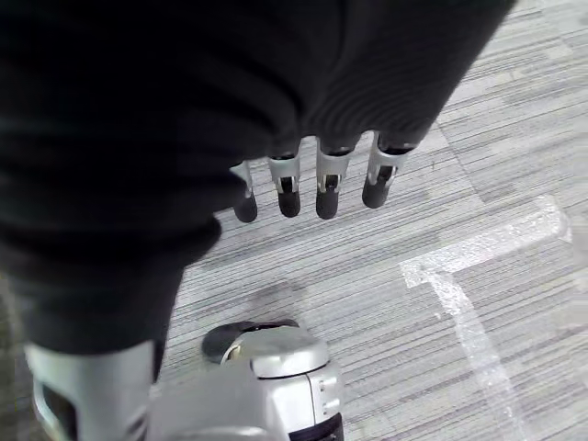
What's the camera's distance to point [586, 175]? 629 millimetres.
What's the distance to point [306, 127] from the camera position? 78 millimetres.
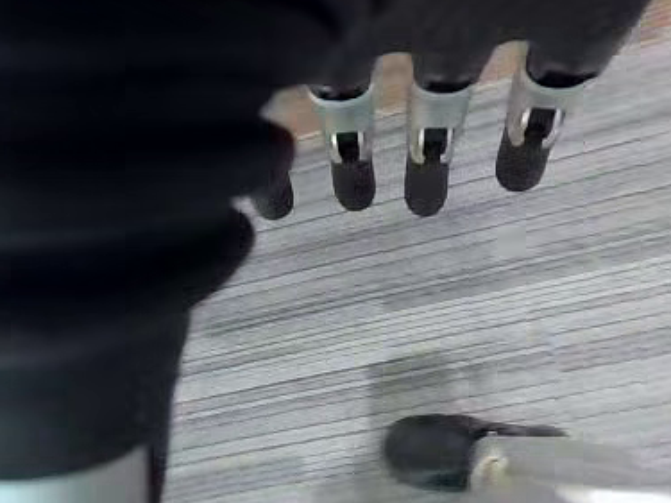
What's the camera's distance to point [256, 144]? 69 millimetres.
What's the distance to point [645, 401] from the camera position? 539 millimetres.
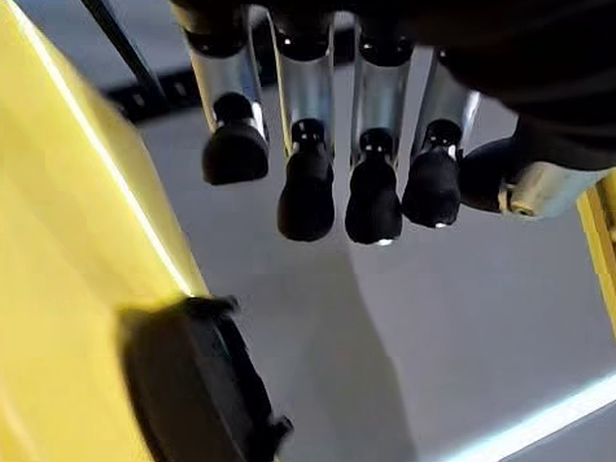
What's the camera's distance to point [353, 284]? 735 millimetres.
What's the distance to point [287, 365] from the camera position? 714 millimetres.
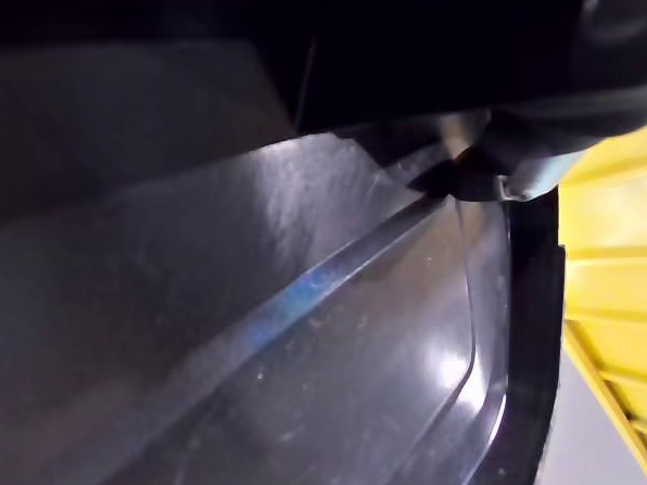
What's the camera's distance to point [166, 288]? 72 millimetres.
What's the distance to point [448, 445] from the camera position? 125 millimetres.
